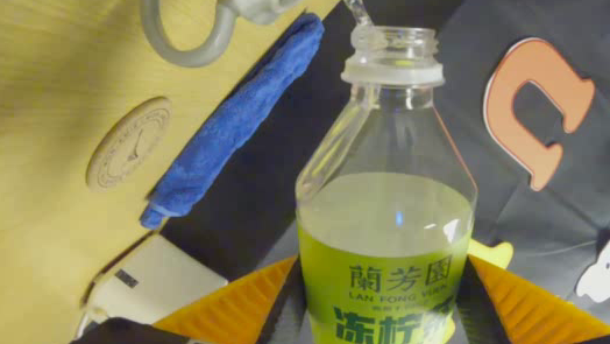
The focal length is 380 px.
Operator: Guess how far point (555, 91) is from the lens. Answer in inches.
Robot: approx. 28.0 in
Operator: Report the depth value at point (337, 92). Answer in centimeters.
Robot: approx. 64.6 cm
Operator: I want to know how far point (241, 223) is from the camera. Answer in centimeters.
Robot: approx. 65.7 cm
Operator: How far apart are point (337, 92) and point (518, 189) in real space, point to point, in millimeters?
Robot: approx. 462 mm
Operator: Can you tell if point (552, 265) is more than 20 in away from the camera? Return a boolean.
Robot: true
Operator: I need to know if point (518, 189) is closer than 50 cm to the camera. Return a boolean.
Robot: false
